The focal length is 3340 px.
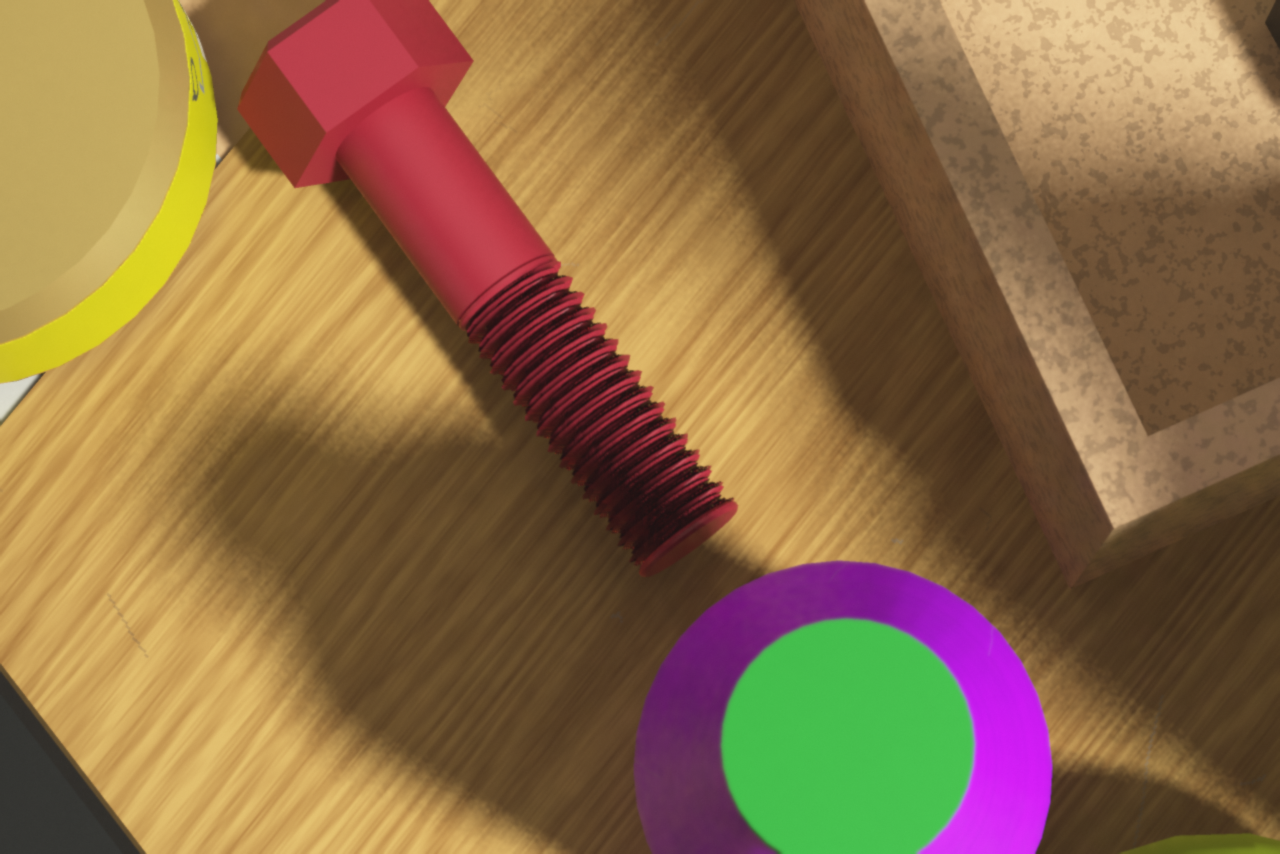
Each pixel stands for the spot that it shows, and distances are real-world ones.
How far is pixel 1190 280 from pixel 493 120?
119 mm

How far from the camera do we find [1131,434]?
47.2 centimetres

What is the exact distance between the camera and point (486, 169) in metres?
0.539

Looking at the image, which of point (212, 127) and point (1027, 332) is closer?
point (1027, 332)

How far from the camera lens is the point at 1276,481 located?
51.4cm

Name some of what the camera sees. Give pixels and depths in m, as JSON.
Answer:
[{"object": "bolt", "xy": [478, 255], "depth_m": 0.531}]

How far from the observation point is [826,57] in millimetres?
552

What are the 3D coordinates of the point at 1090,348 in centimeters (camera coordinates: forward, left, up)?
(47.4, -6.4, 1.1)

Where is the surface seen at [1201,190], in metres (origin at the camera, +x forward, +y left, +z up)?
(0.550, -0.093, 0.039)

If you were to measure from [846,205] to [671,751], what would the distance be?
151 mm

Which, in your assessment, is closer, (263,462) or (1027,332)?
(1027,332)

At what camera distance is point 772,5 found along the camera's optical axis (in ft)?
1.843

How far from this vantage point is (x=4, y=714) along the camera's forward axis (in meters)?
0.538

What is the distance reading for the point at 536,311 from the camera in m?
0.531

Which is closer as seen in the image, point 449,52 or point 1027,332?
point 1027,332

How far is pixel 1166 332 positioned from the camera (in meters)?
0.547

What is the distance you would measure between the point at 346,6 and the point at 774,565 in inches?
4.49

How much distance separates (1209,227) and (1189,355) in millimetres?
22
